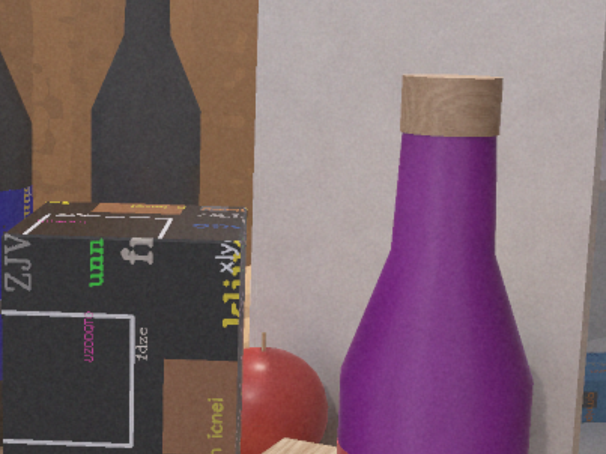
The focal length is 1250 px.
Input: Between the spot at pixel (528, 393) and the spot at pixel (101, 122), what's the distance? Report lengths in centimeters. Reply in plain English.
Output: Straight line: 51.1 cm.
Input: Estimate the distance between the camera and the spot at pixel (528, 393). Report lengths in centimeters. Reply in plain English.
Output: Maybe 38.3 cm.
Input: What distance separates the spot at pixel (554, 277) from the camera? Report lengths in centimeters. Reply in plain English.
Output: Maybe 59.2 cm.
Input: What distance is the spot at pixel (513, 387) from the camera at? Report lengths in centimeters. Reply in plain English.
Output: 37.6 cm.
Input: distance from camera to the spot at pixel (182, 417)? Report lengths in centimeters. Reply in plain English.
Output: It's about 37.4 cm away.
